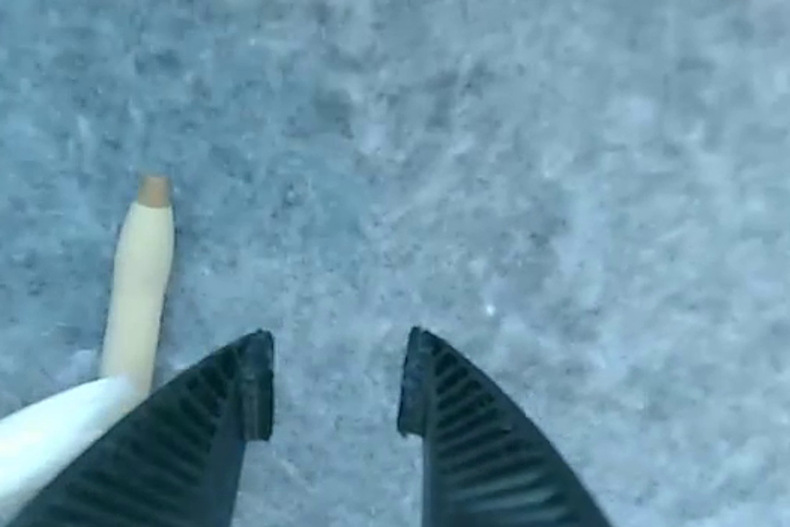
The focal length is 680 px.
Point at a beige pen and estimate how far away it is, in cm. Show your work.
Pixel: (144, 248)
Endpoints: (113, 283), (164, 291)
Size in the image = √((164 - 113)² + (291 - 283)²) = 52 px
Actual size ≈ 1.0 cm
Depth = focal length × actual size / size in the image = 680 × 1.0 / 52 = 13.1 cm
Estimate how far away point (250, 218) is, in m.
0.137
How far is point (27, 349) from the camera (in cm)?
15.0
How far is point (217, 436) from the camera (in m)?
0.103
